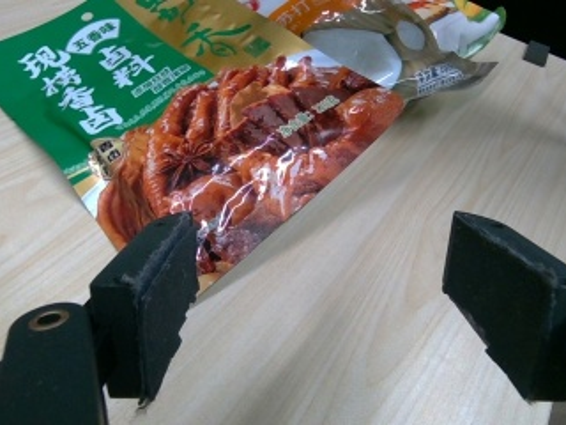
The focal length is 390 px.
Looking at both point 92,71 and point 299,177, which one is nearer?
point 299,177

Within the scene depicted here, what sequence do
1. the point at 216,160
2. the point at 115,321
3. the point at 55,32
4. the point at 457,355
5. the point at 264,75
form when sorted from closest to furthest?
the point at 115,321, the point at 457,355, the point at 216,160, the point at 264,75, the point at 55,32

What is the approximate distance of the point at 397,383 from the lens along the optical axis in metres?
0.159

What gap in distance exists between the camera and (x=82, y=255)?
178 millimetres

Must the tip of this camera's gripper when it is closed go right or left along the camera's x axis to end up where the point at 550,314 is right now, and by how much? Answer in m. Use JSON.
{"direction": "right", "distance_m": 0.036}

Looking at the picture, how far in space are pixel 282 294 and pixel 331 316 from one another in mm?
25

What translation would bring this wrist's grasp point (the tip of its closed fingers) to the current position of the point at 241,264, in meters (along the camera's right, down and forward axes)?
(-0.031, 0.018, 0.072)

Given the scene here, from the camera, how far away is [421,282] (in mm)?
192

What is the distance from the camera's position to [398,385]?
0.159 metres

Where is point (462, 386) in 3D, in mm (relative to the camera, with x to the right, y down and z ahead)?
(76, 74, 161)

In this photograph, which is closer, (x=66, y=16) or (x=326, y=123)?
(x=326, y=123)

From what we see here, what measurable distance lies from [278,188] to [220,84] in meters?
0.077

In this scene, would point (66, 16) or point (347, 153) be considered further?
point (66, 16)

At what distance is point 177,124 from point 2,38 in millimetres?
177

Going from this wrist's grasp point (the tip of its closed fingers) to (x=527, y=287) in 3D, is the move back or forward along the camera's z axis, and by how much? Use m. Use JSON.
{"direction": "back", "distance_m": 0.042}

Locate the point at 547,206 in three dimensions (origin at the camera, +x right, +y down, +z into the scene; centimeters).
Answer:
(16.7, -0.4, 23.8)

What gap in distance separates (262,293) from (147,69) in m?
0.156

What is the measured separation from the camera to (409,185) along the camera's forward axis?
23.4cm

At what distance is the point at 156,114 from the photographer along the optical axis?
8.48 inches

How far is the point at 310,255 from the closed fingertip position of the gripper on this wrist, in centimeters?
8.2

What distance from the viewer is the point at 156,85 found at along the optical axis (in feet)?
0.743

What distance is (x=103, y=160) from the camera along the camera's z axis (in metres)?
0.201

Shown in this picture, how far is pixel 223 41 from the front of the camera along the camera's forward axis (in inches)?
9.63

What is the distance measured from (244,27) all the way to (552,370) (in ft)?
0.808

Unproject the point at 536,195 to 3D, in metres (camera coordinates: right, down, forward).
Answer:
(0.163, -0.011, 0.243)

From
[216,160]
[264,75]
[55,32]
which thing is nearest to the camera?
[216,160]

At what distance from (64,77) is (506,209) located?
0.287 meters
